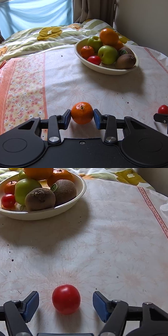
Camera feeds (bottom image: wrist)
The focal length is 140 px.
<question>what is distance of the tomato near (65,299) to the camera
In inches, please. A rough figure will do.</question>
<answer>6 in</answer>
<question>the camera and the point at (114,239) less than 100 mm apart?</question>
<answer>no</answer>
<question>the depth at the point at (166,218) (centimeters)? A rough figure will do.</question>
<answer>29 cm</answer>
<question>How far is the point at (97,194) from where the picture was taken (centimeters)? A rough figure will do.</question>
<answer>31 cm</answer>
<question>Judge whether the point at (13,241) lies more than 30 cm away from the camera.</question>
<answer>no</answer>
